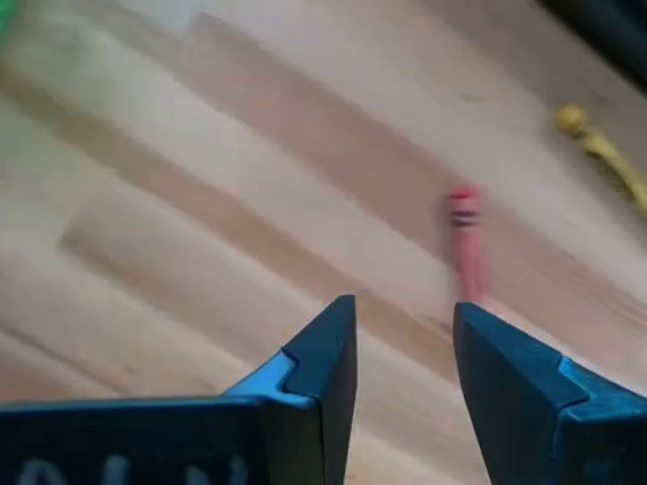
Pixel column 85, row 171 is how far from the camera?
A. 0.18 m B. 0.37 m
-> A.
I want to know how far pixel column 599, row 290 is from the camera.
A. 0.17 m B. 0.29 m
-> A.
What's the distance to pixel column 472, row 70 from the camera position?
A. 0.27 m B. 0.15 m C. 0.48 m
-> B.
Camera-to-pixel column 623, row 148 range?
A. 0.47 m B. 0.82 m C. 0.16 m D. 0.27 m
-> C.
